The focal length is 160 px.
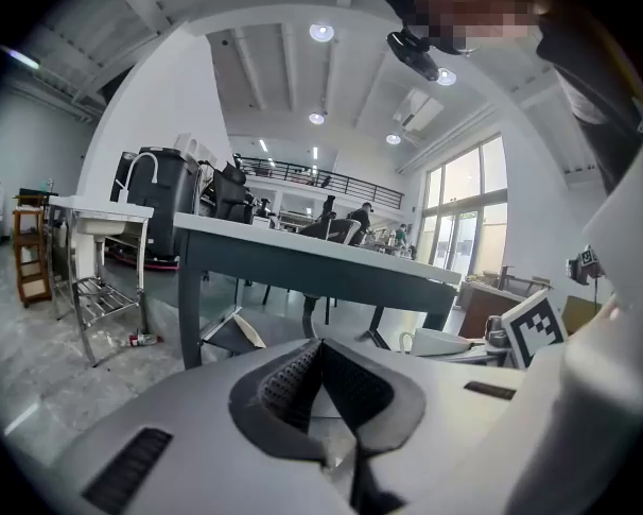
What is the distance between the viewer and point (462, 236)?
3.667 meters

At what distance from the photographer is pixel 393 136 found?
464.2 centimetres

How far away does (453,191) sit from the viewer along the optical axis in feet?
13.366

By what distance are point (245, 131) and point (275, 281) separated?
27.288 ft

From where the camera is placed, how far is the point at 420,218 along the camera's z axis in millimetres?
5500

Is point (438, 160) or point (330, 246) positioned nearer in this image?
point (330, 246)

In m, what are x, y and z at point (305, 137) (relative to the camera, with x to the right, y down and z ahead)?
(-0.672, -5.023, 5.838)

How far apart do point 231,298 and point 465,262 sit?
5.017 meters

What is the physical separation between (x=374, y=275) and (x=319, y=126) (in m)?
7.651

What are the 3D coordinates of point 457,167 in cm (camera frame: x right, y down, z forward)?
(438.9, -293.4, 389.7)

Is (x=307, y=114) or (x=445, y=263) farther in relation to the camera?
(x=307, y=114)

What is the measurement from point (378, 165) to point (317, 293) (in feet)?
24.655

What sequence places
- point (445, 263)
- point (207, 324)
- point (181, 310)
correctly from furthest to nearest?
point (445, 263)
point (207, 324)
point (181, 310)

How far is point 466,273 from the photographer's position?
130.30 inches

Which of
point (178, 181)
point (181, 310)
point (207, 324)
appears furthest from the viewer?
point (178, 181)

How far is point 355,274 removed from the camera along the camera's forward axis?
0.318 metres

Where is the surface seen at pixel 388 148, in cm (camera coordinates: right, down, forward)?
(289.8, -472.1, 590.7)

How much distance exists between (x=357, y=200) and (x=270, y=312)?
626.0cm

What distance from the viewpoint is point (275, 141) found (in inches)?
231.65

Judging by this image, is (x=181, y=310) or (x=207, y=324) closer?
(x=181, y=310)

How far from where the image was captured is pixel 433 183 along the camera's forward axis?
509.1 centimetres

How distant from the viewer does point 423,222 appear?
214.46 inches

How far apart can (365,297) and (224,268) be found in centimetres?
29.9
